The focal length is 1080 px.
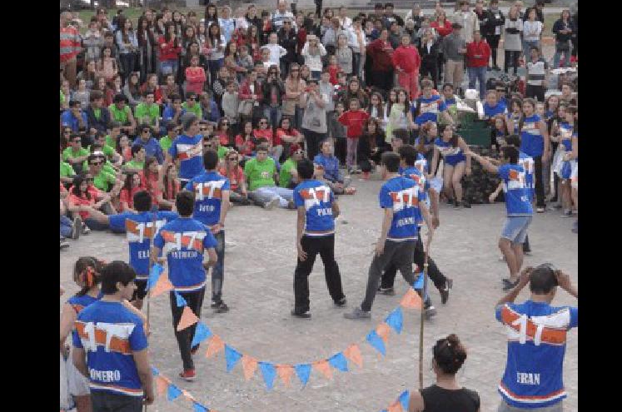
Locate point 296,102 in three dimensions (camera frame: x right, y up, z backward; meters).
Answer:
(-0.26, 1.88, -19.71)

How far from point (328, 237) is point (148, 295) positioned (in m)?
3.41

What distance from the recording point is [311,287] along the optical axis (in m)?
12.6

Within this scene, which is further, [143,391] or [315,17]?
[315,17]

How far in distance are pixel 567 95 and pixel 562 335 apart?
36.4 feet

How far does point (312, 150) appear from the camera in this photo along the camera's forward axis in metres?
19.2

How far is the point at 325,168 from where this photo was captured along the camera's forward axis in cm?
1691

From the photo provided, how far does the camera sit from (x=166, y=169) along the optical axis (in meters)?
14.4

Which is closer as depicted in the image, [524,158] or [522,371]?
[522,371]

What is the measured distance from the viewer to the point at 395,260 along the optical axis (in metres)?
11.3

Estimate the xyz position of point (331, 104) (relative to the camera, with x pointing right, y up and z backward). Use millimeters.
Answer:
(376, 1836, -19534)

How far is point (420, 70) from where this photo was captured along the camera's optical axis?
2288cm

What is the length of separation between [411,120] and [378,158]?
93cm

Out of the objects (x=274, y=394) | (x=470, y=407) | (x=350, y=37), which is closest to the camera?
(x=470, y=407)

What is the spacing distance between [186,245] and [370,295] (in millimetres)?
2476

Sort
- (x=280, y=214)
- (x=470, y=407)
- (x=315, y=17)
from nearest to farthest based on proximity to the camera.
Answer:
(x=470, y=407) → (x=280, y=214) → (x=315, y=17)

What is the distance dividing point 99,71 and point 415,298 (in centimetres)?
1283

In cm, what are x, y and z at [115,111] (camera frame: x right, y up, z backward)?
(-340, 164, -1881)

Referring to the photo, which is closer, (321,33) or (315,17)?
(321,33)

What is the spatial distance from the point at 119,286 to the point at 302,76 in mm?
13459

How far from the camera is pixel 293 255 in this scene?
13.9 m

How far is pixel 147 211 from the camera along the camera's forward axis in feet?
34.4

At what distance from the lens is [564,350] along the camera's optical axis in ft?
23.2
